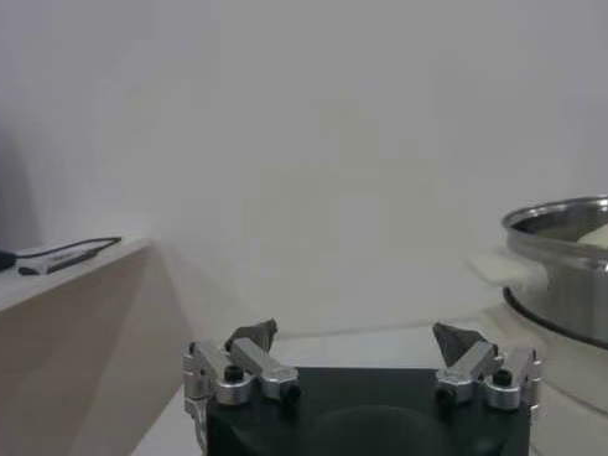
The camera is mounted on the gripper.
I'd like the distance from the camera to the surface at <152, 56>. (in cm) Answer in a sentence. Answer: The estimated depth of the surface at <152, 56> from the camera is 67.0 cm.
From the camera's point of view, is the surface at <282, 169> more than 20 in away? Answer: yep
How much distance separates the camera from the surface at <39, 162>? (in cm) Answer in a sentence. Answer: The camera sees the surface at <39, 162> at a depth of 71.9 cm.
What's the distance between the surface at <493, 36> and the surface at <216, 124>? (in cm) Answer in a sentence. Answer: A string stretched from the surface at <493, 36> to the surface at <216, 124> would measure 46.1 cm.
